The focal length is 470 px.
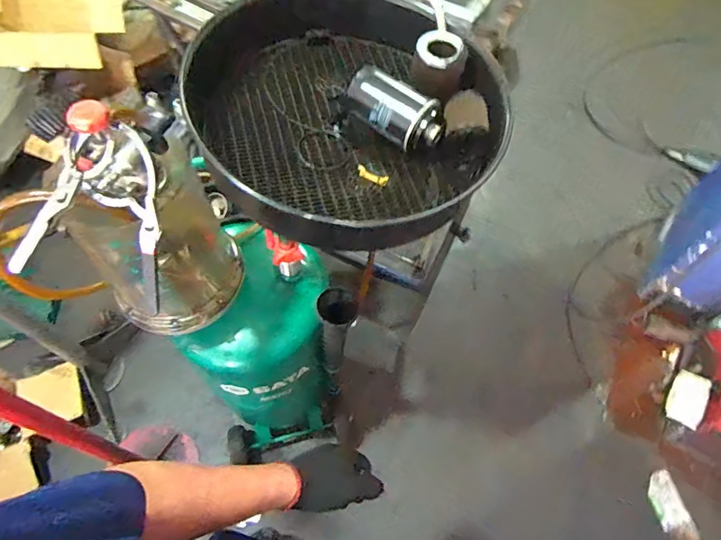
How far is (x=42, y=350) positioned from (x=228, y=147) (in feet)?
4.884

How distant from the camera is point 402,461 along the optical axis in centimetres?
163.7

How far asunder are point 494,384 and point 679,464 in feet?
2.092

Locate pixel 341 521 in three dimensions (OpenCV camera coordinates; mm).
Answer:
(-61, 806, 1508)

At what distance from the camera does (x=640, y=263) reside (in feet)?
6.805

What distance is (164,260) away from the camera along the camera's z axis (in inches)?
27.13

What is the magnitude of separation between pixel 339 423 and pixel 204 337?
0.709 m

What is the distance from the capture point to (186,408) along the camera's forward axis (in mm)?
1742

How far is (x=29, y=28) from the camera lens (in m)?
2.076

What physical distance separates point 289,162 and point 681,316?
1739mm

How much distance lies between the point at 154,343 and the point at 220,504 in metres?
1.412

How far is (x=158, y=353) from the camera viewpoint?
1750mm

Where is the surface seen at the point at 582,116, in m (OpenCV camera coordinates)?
(1.201, -0.832, 2.549)

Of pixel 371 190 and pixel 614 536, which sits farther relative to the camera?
pixel 614 536

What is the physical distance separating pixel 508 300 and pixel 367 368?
64.1 cm

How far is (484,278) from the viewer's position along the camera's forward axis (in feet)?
6.331

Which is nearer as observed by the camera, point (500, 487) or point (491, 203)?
point (500, 487)

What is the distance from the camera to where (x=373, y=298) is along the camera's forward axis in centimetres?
180.5

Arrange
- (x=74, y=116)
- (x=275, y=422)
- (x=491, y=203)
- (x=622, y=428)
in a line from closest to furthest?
(x=74, y=116) → (x=275, y=422) → (x=622, y=428) → (x=491, y=203)

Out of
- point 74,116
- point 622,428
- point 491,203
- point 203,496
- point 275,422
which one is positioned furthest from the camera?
point 491,203

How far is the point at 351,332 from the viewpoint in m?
1.780

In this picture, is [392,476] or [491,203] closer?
[392,476]

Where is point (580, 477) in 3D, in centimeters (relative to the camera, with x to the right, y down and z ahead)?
(76.4, 72.2, 163.6)
